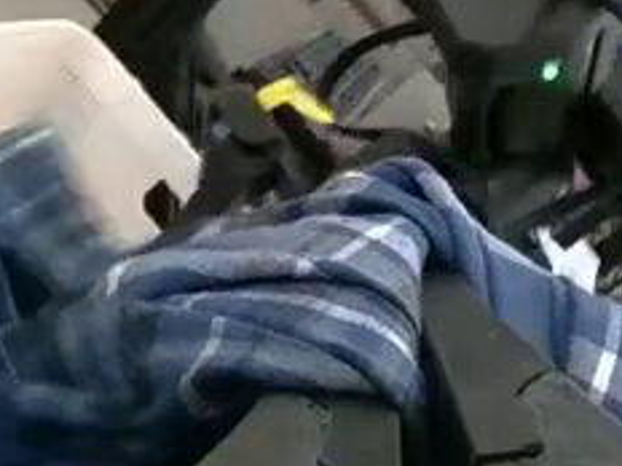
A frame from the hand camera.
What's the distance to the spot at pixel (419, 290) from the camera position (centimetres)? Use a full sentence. The spot at pixel (419, 290) is at a depth of 9.8 centimetres.
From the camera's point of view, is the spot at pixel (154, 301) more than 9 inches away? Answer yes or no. no
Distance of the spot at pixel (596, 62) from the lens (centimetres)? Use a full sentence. From where the picture was taken, the spot at pixel (596, 62) is about 33.7 centimetres away.
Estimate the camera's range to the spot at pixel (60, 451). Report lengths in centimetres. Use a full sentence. Looking through the camera, the spot at pixel (60, 451) is about 9.8 centimetres away.
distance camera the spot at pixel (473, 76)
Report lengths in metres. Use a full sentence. The range from the camera to the spot at pixel (473, 76) is 0.316 metres.
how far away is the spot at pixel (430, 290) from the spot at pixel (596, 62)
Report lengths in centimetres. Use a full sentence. The distance from the spot at pixel (596, 62) to the spot at pixel (430, 290) is 26.7 centimetres.
